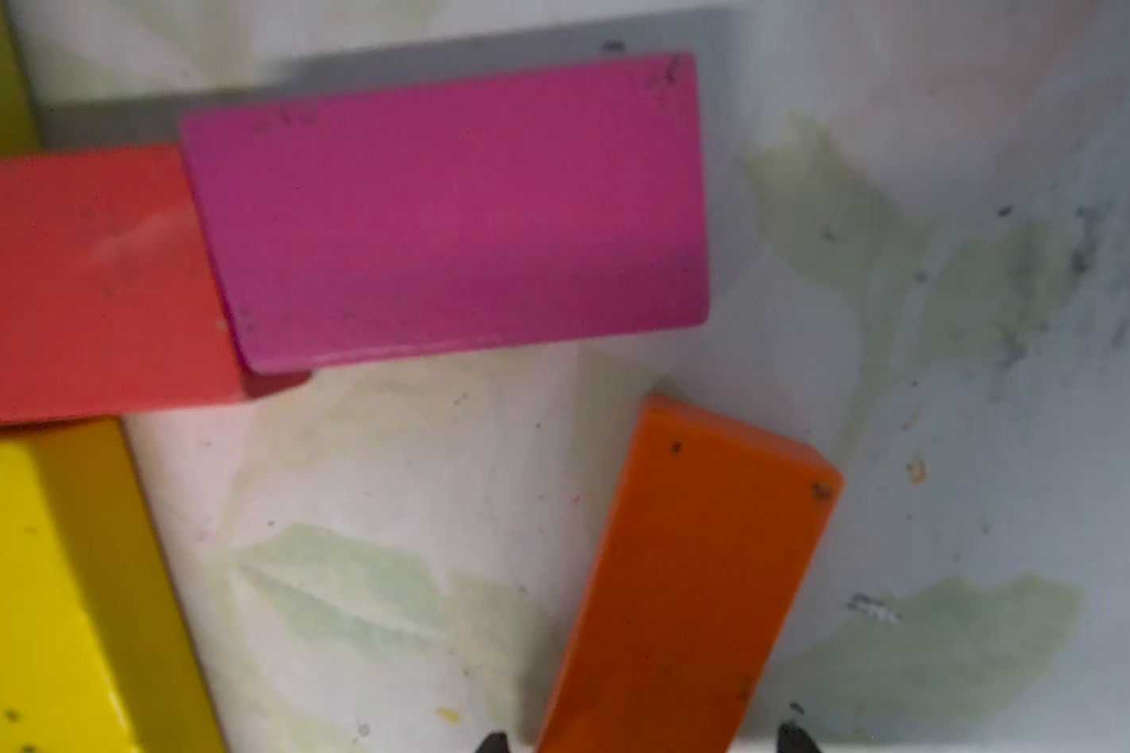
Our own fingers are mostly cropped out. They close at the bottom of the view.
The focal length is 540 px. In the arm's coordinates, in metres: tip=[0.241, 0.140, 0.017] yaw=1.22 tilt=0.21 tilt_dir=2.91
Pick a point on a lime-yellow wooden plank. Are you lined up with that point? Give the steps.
Lime-yellow wooden plank: pixel (9, 549)
Going straight down, the gripper lands at: (629, 746)
Offset right in the image ≈ -0.090 m
Offset up in the image ≈ 0.039 m
Image right, in the arm's axes = (cos(yaw), sin(yaw)) = (cos(1.22), sin(1.22)) = (0.344, 0.939)
Image up, in the arm's axes = (-sin(yaw), cos(yaw)) = (-0.939, 0.344)
Move = offset right * image right + offset up * image up = -0.090 * (0.344, 0.939) + 0.039 * (-0.939, 0.344) = (-0.068, -0.071) m
New position = tip + move = (0.241, 0.140) + (-0.068, -0.071) = (0.173, 0.069) m
Distance to move = sqrt((-0.068)^2 + (-0.071)^2) = 0.098 m
Lined up (within 0.02 m)? 0.098 >= 0.02, so no
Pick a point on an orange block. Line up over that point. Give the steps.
Orange block: pixel (728, 496)
Going straight down, the gripper lands at: (629, 746)
Offset right in the image ≈ 0.013 m
Offset up in the image ≈ 0.048 m
Image right, in the arm's axes = (cos(yaw), sin(yaw)) = (cos(1.22), sin(1.22)) = (0.344, 0.939)
Image up, in the arm's axes = (-sin(yaw), cos(yaw)) = (-0.939, 0.344)
Move = offset right * image right + offset up * image up = 0.013 * (0.344, 0.939) + 0.048 * (-0.939, 0.344) = (-0.041, 0.029) m
New position = tip + move = (0.241, 0.140) + (-0.041, 0.029) = (0.200, 0.169) m
Distance to move = sqrt((-0.041)^2 + 0.029^2) = 0.050 m
Already lined up (within 0.02 m)? 0.050 >= 0.02, so no
